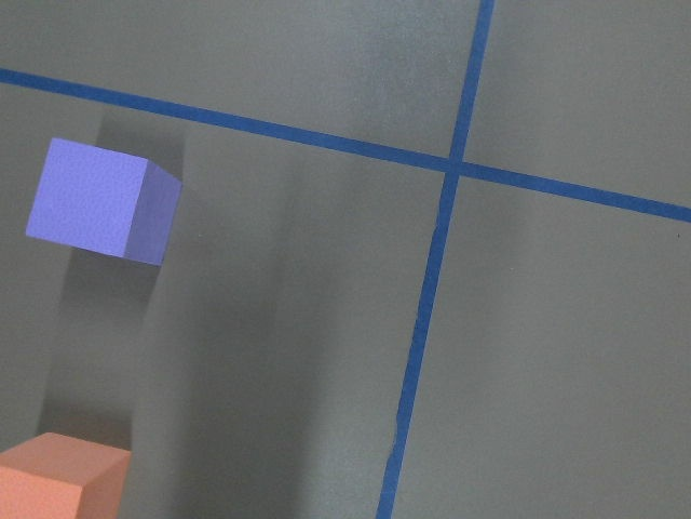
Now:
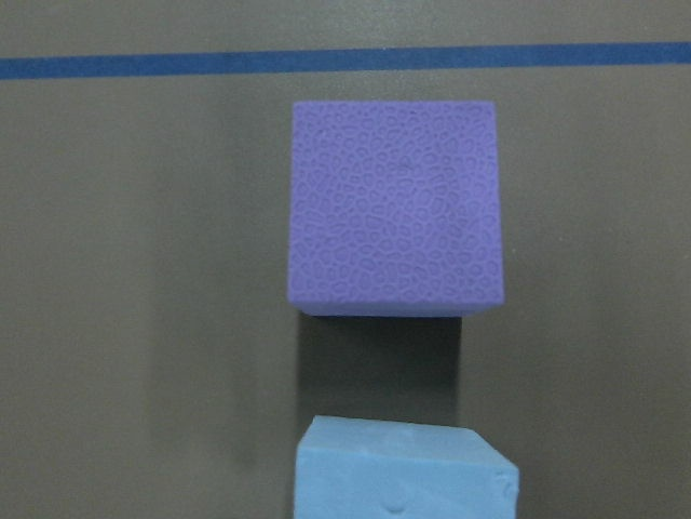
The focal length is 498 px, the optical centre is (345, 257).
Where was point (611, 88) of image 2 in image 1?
[283, 154]
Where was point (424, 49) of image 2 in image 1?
[183, 106]
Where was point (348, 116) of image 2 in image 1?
[75, 151]
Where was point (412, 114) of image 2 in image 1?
[106, 157]
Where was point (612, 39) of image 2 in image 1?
[294, 125]
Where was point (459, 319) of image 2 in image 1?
[158, 267]
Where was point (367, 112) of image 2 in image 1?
[85, 151]
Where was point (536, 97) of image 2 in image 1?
[238, 150]
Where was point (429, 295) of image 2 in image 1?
[88, 246]
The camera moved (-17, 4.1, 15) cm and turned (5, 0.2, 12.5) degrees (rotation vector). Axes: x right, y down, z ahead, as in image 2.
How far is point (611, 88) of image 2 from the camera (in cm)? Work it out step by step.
In image 1: (283, 154)
Lens distortion: small
Without the rotation = (283, 154) rotated by (-5, -0.2, -12.5) degrees = (266, 214)
Disparity in x = 266 - 611 = -345 px
Pixels from centre = 266 - 345 = -79 px
Depth = (focal length * move right - pixels from centre * move ahead) / disparity = (498 * (-17) - (-79) * 15) / (-345) = (-8466 - (-1185)) / (-345) = -7281 / (-345) = 21.1 cm
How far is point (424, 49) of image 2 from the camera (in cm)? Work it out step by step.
In image 1: (183, 106)
Lens distortion: small
Without the rotation = (183, 106) rotated by (-5, -0.2, -12.5) degrees = (161, 190)
Disparity in x = 161 - 424 = -263 px
Pixels from centre = 161 - 345 = -184 px
Depth = (focal length * move right - pixels from centre * move ahead) / disparity = (498 * (-17) - (-184) * 15) / (-263) = (-8466 - (-2760)) / (-263) = -5706 / (-263) = 21.7 cm
